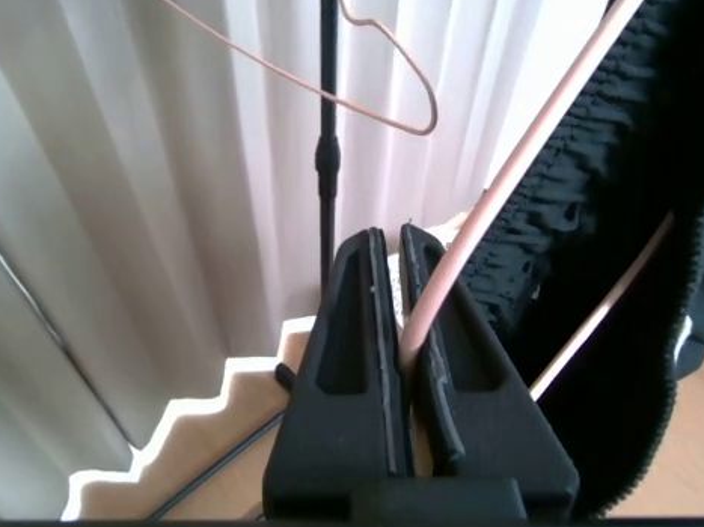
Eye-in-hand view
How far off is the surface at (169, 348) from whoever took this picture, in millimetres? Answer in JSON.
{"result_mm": 1000}

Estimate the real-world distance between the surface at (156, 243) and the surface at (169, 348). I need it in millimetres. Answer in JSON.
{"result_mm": 278}

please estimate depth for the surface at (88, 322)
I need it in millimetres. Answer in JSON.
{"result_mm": 823}

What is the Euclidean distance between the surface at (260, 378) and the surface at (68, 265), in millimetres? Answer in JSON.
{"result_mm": 683}

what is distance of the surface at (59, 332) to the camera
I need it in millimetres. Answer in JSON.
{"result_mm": 794}

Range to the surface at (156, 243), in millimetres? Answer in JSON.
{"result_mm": 822}

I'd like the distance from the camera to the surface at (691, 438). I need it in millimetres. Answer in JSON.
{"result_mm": 1214}

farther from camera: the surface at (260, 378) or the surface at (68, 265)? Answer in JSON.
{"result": "surface at (260, 378)"}

